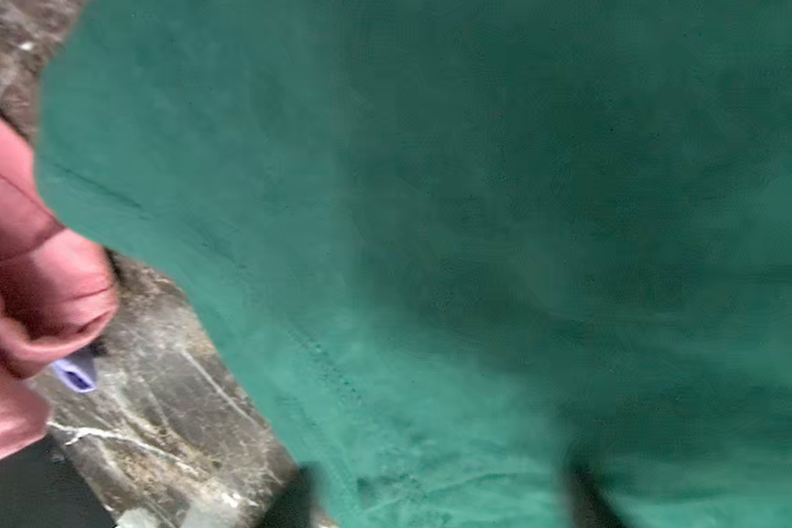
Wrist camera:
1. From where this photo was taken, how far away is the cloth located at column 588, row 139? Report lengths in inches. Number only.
2.9
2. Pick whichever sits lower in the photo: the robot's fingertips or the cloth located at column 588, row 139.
the robot's fingertips
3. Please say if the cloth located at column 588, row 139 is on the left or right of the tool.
right
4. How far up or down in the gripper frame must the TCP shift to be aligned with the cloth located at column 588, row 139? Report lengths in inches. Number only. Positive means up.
2.6
